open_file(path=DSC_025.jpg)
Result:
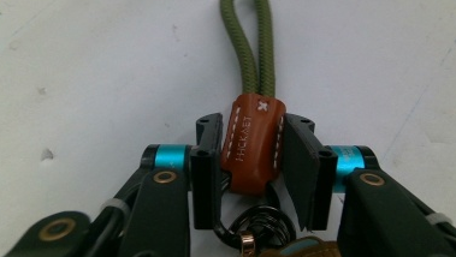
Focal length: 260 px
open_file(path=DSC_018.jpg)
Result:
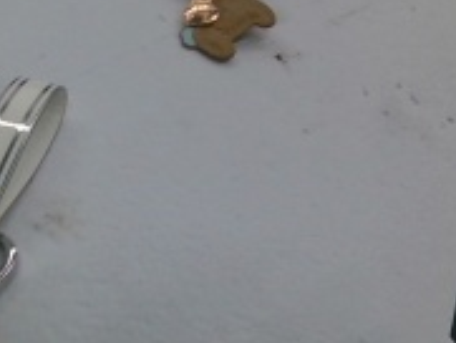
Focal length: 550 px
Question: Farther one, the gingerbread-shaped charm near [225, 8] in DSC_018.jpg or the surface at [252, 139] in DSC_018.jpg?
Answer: The gingerbread-shaped charm near [225, 8] in DSC_018.jpg

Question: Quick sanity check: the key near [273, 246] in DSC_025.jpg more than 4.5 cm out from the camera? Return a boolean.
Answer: True

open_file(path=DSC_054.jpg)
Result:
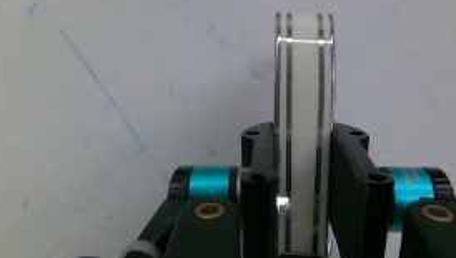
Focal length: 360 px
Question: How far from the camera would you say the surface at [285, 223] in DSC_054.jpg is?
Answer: Approx. 9.4 cm

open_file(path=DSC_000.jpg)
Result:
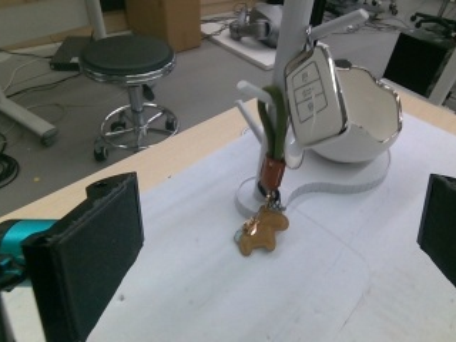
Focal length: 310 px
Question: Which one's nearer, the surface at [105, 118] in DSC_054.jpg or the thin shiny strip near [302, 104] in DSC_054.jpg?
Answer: The thin shiny strip near [302, 104] in DSC_054.jpg

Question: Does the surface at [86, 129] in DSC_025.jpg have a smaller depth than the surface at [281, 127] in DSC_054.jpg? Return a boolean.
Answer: False

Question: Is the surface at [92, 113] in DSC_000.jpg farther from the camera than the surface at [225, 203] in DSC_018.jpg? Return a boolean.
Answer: True

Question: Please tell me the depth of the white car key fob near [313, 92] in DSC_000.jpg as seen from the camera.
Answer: Approx. 19.5 cm

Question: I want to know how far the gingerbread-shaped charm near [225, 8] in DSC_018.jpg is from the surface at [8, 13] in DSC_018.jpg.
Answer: Approx. 9.8 cm

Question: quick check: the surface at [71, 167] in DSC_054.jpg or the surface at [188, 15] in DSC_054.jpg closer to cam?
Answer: The surface at [71, 167] in DSC_054.jpg

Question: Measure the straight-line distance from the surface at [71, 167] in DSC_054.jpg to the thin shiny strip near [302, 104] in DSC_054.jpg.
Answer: Approx. 9.4 cm

